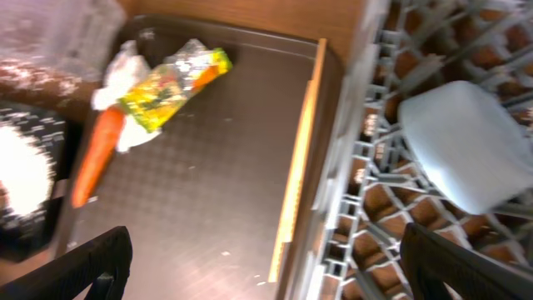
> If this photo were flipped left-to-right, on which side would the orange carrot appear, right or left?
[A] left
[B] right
B
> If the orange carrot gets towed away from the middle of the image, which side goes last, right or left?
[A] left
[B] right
B
